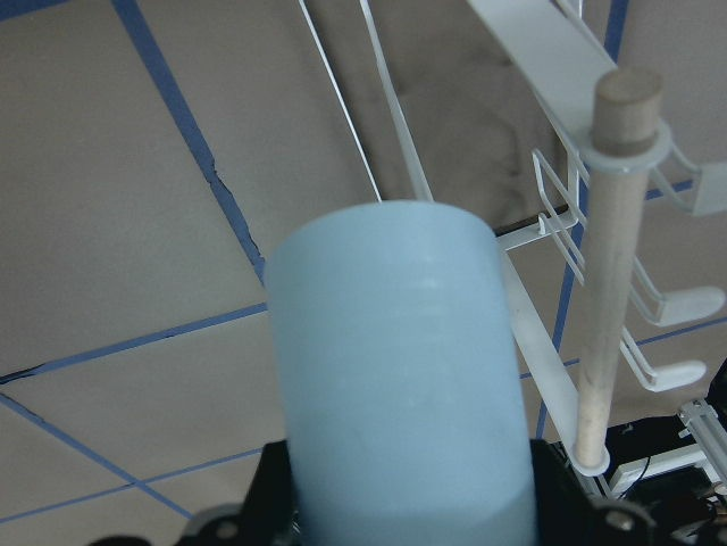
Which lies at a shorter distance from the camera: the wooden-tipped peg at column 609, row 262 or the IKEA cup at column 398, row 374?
the IKEA cup
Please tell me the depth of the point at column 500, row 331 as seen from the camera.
~13.4 centimeters
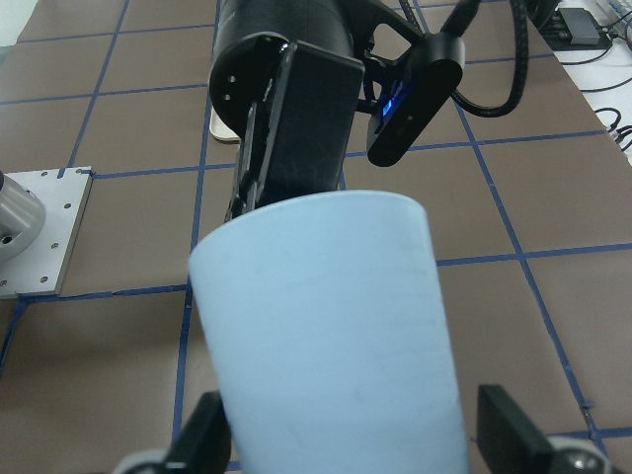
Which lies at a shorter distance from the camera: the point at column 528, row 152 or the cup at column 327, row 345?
the cup at column 327, row 345
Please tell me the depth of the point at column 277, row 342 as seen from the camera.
~12.2 centimeters
